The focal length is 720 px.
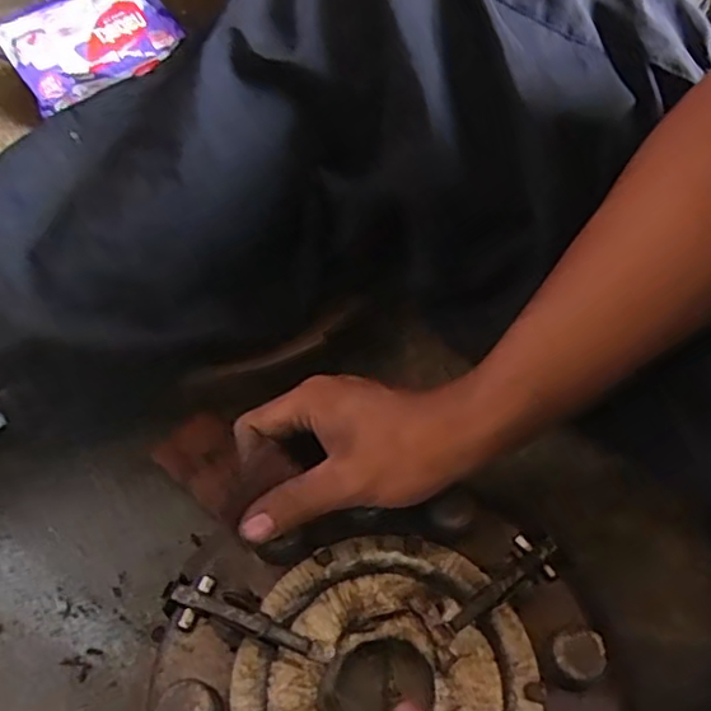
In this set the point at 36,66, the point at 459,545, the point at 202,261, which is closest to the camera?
the point at 459,545

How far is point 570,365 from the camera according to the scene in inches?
14.04

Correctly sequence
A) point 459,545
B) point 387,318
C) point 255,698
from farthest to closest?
point 387,318 → point 459,545 → point 255,698

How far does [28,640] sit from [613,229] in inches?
15.35

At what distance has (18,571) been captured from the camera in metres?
0.437

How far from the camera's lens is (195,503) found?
1.501 ft

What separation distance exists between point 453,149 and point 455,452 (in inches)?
6.55

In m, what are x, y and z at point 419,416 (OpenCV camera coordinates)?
(0.032, 0.031, 0.362)

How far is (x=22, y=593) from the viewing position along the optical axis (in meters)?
0.429

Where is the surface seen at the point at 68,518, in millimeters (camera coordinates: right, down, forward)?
(-176, 100, 448)

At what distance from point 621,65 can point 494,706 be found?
0.356 metres

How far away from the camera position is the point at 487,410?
1.176 ft

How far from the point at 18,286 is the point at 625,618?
0.393 meters

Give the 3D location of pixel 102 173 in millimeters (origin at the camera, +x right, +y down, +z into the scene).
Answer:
(-151, -109, 433)

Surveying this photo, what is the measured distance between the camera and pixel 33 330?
1.302 ft

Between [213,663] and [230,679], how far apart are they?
0.040 ft

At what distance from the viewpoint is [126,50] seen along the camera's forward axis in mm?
658

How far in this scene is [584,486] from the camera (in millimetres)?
463

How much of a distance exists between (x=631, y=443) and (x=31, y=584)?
1.269 ft

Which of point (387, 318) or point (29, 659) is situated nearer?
point (29, 659)

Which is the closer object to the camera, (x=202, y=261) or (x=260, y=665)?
(x=260, y=665)

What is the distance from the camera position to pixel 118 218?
1.408 ft

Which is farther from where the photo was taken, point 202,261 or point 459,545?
point 202,261
